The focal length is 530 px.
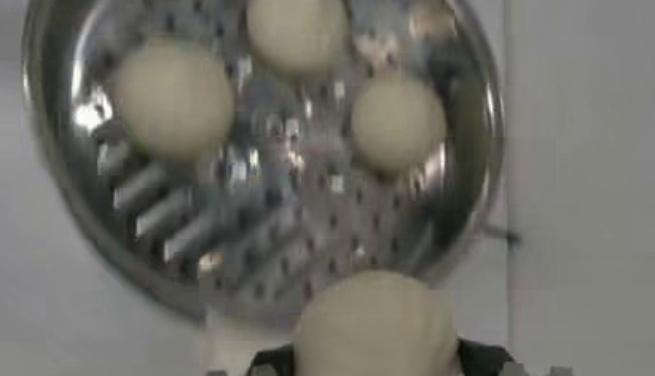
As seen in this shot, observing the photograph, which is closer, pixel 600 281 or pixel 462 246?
pixel 462 246

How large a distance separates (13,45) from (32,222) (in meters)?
0.17

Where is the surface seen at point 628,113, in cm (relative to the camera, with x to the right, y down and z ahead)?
(27.9, -6.9, 47.7)

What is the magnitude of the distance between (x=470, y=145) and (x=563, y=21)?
11.95 inches

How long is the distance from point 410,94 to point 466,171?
70 mm

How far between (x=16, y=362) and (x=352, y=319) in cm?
34.0

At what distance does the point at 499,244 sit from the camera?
592mm

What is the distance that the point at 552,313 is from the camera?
507 millimetres

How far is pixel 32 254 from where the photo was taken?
45.3 cm

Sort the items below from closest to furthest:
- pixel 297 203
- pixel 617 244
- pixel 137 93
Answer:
pixel 137 93 → pixel 297 203 → pixel 617 244

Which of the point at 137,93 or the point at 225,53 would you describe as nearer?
the point at 137,93

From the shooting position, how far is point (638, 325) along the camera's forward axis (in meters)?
0.41

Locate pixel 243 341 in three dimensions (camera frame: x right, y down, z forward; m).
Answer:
(-0.047, 0.086, 0.291)

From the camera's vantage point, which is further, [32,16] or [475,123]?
[475,123]

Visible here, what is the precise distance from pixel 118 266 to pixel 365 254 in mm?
170

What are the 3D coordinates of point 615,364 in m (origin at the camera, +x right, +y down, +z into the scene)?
(0.247, 0.150, 0.424)

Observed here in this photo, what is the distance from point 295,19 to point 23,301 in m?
0.32

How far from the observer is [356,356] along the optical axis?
8.82 inches

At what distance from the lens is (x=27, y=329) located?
1.431 feet

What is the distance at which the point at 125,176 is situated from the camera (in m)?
0.35

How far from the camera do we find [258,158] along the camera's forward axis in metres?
0.39

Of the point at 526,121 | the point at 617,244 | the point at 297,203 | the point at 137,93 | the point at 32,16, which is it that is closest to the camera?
the point at 32,16

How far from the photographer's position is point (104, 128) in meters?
0.36
